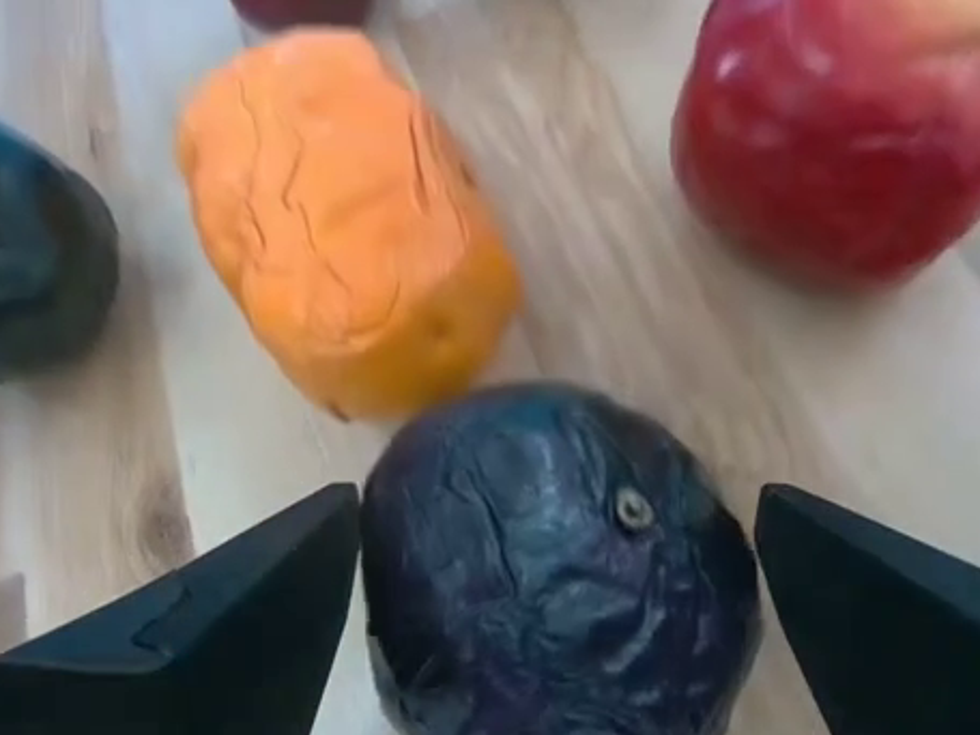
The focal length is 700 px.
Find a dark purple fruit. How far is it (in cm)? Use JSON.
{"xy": [557, 626], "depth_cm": 8.8}
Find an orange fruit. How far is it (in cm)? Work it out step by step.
Position in the image: (342, 215)
Edge pixels: (226, 283), (466, 163)
Span in the image = sqrt((466 - 226)^2 + (283 - 163)^2) = 268 px
Real span: about 5.0 cm
Distance = focal length * real span / span in the image = 700 * 5.0 / 268 = 13.1 cm
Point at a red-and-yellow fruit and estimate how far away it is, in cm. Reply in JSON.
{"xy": [858, 117], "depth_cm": 10.2}
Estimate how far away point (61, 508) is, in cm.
16.7
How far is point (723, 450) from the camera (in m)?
0.141
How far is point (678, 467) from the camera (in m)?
0.103
